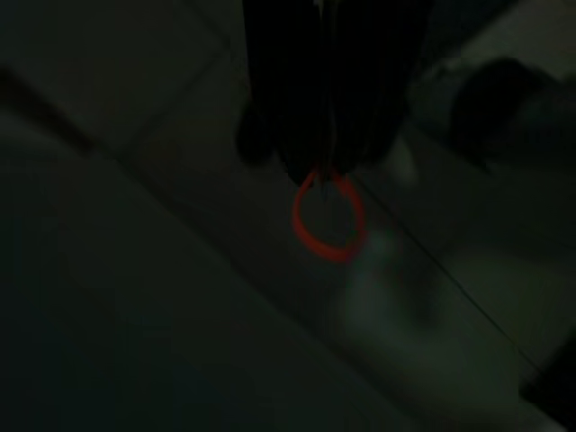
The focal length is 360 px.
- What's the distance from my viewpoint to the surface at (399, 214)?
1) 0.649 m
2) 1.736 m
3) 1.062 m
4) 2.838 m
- 1
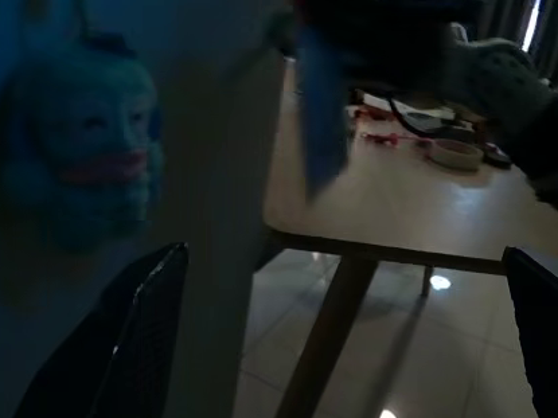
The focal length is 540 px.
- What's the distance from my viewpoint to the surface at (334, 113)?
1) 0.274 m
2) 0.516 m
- 1
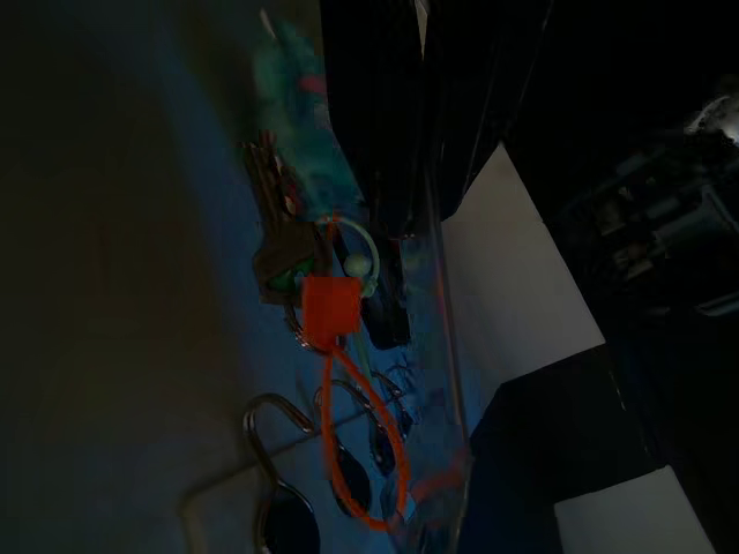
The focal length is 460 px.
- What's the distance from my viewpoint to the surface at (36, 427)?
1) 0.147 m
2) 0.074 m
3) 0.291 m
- 2
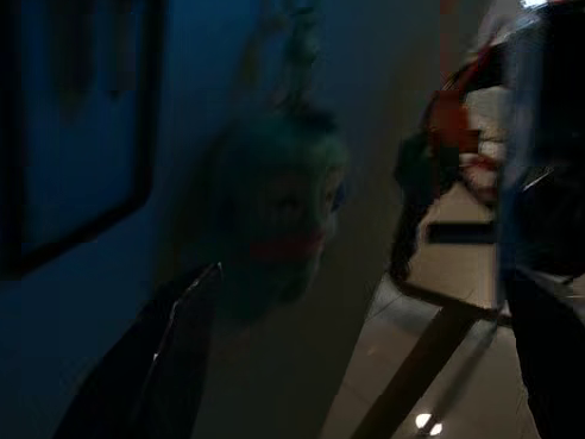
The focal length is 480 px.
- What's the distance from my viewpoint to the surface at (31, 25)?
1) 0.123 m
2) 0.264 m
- 1
